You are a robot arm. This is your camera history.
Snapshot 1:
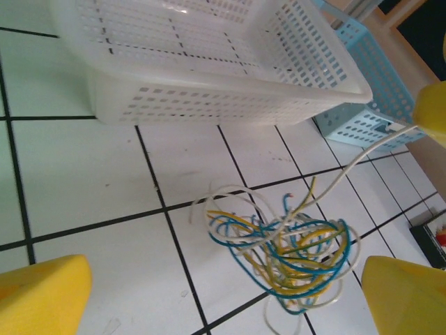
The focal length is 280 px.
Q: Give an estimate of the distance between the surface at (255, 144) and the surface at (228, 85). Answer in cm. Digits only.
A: 16
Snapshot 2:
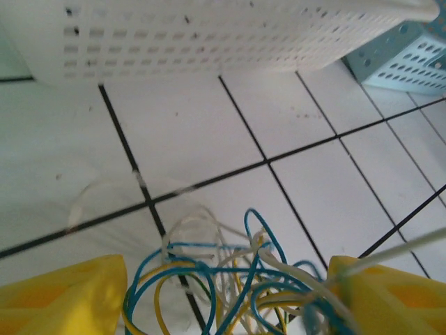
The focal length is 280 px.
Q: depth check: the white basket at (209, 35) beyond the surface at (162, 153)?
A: no
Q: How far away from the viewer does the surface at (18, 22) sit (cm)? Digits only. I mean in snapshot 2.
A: 11
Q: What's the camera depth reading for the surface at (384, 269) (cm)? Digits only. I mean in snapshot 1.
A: 8
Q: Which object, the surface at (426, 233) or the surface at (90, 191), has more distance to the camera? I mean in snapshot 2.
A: surface at (426, 233)
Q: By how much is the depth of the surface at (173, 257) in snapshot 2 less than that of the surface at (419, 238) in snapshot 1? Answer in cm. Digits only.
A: 27
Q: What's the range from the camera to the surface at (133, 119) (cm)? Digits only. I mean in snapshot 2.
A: 19
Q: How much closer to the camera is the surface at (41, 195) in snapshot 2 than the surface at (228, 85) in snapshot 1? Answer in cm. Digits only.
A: 5
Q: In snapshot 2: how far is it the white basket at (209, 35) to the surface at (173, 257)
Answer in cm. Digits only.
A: 13
